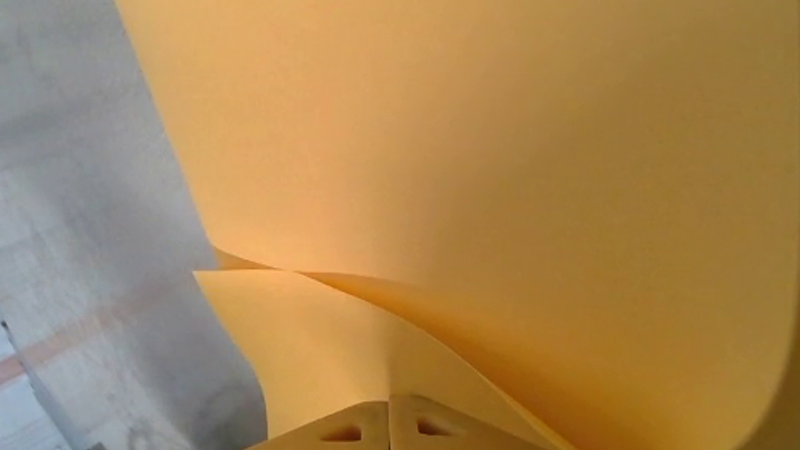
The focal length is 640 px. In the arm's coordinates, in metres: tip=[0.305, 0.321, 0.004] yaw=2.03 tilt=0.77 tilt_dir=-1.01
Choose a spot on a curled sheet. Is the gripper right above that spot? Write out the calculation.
Curled sheet: at (495, 76)
Spot straight below the gripper: (402, 423)
Error right in the image ≈ 0.014 m
Error up in the image ≈ 0.058 m
Image right, in the arm's axes = (cos(yaw), sin(yaw)) = (cos(2.03), sin(2.03)) = (-0.443, 0.896)
Image up, in the arm's axes = (-sin(yaw), cos(yaw)) = (-0.896, -0.443)
Move = error right × image right + error up × image up = 0.014 × (-0.443, 0.896) + 0.058 × (-0.896, -0.443) = (-0.058, -0.013) m
Target = tip + move = (0.305, 0.321) + (-0.058, -0.013) = (0.247, 0.308) m
Length of the move = √((-0.058)² + (-0.013)²) = 0.059 m
Lined up (within 0.02 m)? 0.059 ≥ 0.02, so no
